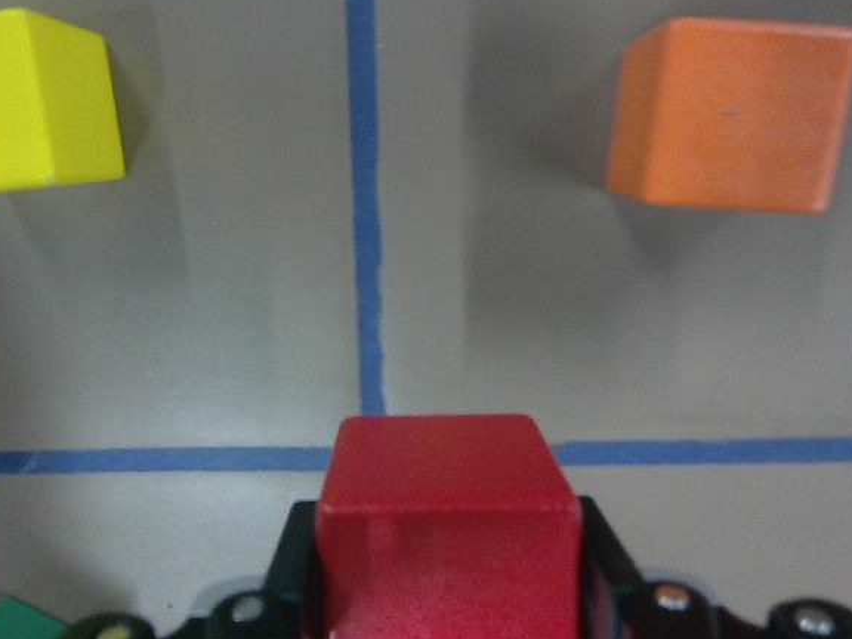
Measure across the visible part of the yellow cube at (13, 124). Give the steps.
Actual span ~ 4.9 cm
Edge pixels: (3, 11), (19, 188)
Span in pixels = sqrt((19 - 3)**2 + (188 - 11)**2) = 178 px
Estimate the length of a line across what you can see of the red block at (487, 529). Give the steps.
Actual span ~ 4.9 cm
Edge pixels: (317, 529), (580, 529)
Span in pixels = 580 - 317 = 263 px
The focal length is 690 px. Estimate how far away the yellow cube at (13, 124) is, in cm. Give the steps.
Depth = focal length * actual span / span in pixels = 690 * 4.9 / 178 = 19.0 cm
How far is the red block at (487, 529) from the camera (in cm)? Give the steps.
Depth = focal length * actual span / span in pixels = 690 * 4.9 / 263 = 12.9 cm
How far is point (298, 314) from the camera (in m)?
0.253
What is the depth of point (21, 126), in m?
0.198
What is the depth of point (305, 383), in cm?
25.9
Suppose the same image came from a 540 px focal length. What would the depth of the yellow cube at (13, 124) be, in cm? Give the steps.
Depth = focal length * actual span / span in pixels = 540 * 4.9 / 178 = 14.9 cm
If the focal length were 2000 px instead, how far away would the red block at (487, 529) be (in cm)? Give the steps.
Depth = focal length * actual span / span in pixels = 2000 * 4.9 / 263 = 37.3 cm
